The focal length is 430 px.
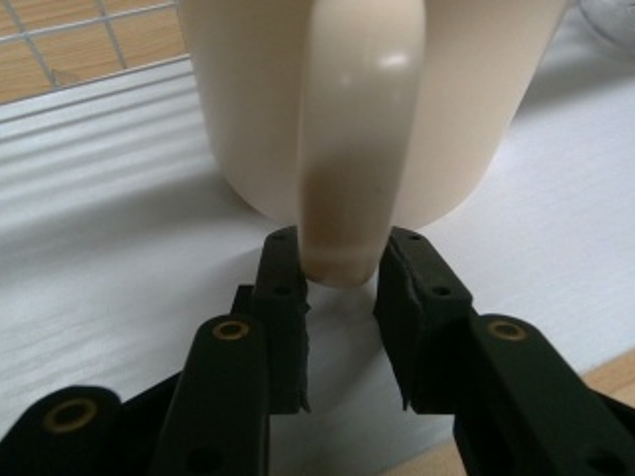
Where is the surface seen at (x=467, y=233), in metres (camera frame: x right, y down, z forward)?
(0.043, -0.001, 0.125)

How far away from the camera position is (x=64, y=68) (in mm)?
178

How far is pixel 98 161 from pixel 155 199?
26mm

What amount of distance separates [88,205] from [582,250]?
0.472 ft

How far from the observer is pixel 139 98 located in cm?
14.8

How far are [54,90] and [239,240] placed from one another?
0.094m

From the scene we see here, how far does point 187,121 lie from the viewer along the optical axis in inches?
5.64

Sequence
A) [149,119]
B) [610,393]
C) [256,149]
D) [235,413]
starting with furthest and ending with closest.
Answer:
[149,119] > [610,393] > [256,149] > [235,413]

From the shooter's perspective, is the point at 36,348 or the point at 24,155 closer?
the point at 36,348

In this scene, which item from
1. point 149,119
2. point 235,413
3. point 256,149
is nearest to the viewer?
point 235,413

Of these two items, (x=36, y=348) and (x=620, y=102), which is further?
(x=620, y=102)

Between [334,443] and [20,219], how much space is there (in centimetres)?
10.8

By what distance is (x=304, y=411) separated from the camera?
0.100 meters

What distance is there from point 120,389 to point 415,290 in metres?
0.073

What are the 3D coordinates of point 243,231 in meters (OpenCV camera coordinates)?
(-0.022, -0.002, 0.123)

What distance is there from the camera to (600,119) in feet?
0.490

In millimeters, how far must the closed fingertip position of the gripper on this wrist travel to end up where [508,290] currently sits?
46

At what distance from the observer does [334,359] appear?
0.106 metres

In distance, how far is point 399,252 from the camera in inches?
3.42

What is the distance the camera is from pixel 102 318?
0.109 meters

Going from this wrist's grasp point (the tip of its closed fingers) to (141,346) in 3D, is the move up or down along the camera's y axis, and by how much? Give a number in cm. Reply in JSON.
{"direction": "down", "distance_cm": 2.1}

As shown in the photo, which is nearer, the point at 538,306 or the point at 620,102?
the point at 538,306

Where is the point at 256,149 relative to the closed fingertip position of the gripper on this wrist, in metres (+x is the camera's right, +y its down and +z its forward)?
(-0.019, -0.026, -0.016)

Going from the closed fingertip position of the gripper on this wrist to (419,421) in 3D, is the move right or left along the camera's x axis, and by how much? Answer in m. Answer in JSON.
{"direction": "right", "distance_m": 0.018}

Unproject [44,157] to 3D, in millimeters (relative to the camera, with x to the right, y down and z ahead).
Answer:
(-88, -26, 134)

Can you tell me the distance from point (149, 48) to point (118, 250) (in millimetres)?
111

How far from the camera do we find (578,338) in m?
0.111
